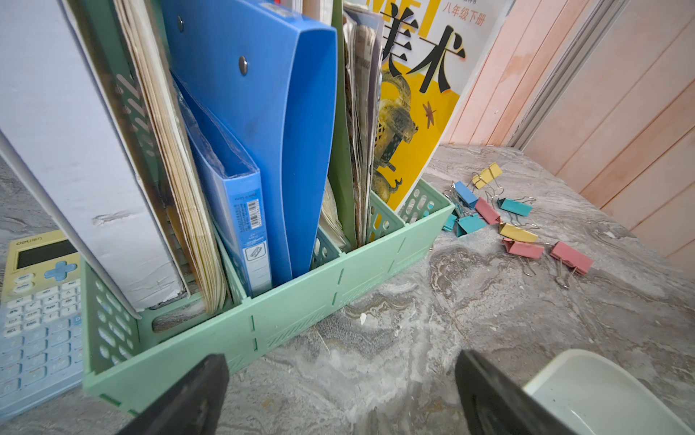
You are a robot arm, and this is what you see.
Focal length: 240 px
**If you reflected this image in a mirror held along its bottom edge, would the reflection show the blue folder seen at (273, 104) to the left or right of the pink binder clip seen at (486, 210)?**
left

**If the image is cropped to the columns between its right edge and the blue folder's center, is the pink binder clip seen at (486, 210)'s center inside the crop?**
yes

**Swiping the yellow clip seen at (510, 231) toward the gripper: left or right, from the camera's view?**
left

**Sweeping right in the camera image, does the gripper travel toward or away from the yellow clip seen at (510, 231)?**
toward

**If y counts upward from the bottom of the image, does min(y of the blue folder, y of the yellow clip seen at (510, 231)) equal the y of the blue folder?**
no

